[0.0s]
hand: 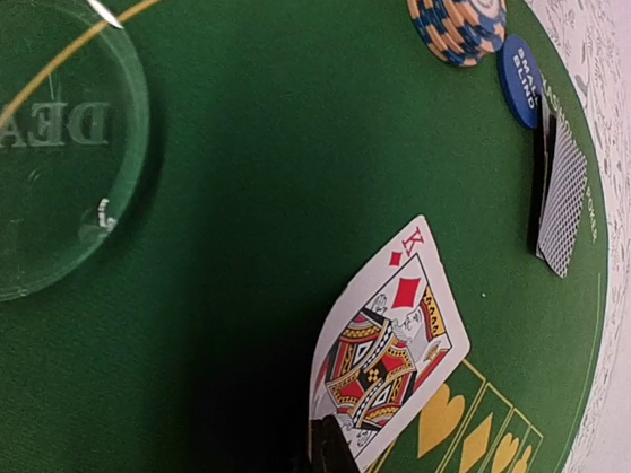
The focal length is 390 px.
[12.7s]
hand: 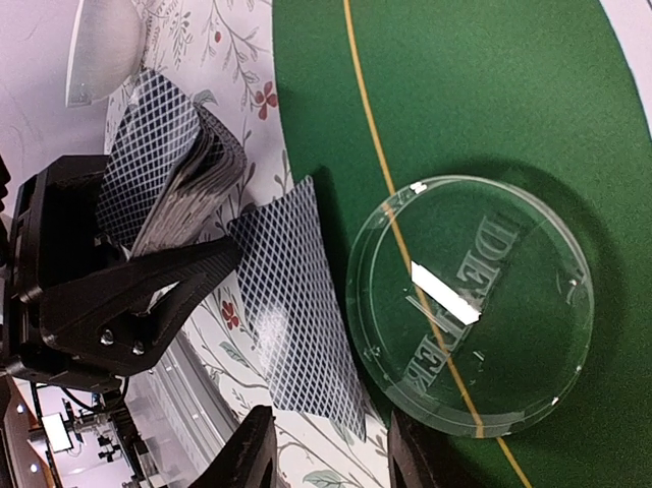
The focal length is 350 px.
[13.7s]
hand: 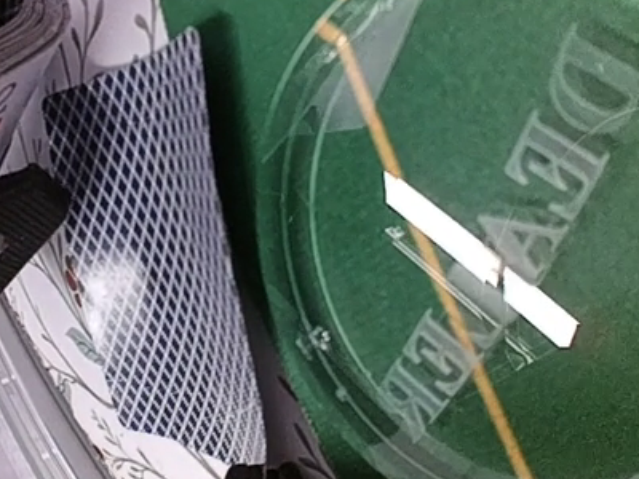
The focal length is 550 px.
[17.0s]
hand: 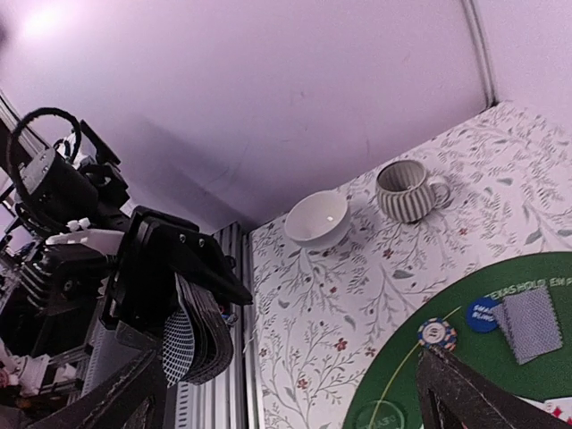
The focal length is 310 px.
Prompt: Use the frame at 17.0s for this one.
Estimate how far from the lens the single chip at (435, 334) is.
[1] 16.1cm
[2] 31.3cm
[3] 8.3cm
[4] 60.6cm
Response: [2] 31.3cm

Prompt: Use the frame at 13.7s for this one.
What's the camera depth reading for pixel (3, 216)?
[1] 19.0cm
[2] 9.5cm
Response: [2] 9.5cm

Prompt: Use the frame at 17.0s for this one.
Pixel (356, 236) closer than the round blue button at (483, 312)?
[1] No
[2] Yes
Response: [1] No

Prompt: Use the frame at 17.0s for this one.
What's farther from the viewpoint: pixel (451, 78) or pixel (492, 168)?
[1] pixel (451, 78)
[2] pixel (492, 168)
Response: [1] pixel (451, 78)

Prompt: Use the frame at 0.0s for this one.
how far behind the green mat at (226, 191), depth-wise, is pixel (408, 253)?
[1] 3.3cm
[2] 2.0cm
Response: [1] 3.3cm

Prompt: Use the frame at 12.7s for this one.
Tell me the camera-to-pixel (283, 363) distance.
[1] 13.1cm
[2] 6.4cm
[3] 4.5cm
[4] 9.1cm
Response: [1] 13.1cm

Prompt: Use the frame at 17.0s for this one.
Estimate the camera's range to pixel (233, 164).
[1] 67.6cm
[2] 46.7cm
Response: [1] 67.6cm

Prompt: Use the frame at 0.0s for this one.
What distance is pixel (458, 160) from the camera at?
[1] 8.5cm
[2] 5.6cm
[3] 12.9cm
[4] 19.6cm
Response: [3] 12.9cm

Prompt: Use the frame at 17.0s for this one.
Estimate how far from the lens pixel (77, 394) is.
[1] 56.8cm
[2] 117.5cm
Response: [1] 56.8cm

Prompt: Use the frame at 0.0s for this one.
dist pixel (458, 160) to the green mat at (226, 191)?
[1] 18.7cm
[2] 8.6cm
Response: [2] 8.6cm

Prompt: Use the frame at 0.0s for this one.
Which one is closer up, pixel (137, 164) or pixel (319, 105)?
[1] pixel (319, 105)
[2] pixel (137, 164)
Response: [2] pixel (137, 164)

